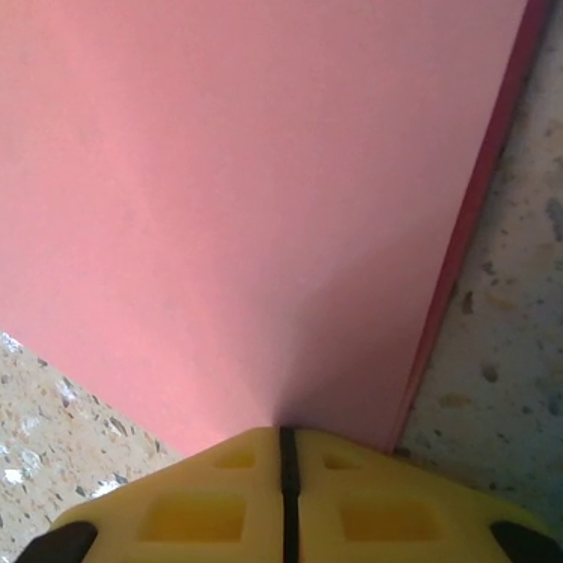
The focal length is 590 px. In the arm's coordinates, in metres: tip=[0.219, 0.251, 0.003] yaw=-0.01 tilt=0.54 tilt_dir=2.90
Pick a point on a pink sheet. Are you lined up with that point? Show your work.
Pink sheet: pixel (237, 76)
Going straight down, the gripper lands at: (294, 457)
Error right in the picture ≈ -0.008 m
Error up in the picture ≈ 0.059 m
Picture right, in the arm's axes = (cos(yaw), sin(yaw)) = (cos(-0.01), sin(-0.01)) = (1.000, -0.010)
Picture up, in the arm's axes = (-sin(yaw), cos(yaw)) = (0.010, 1.000)
Move = error right × picture right + error up × picture up = -0.008 × (1.000, -0.010) + 0.059 × (0.010, 1.000) = (-0.007, 0.059) m
Target = tip + move = (0.219, 0.251) + (-0.007, 0.059) = (0.212, 0.310) m
Length of the move = √((-0.007)² + 0.059²) = 0.059 m
Lined up (within 0.02 m)? 0.059 ≥ 0.02, so no
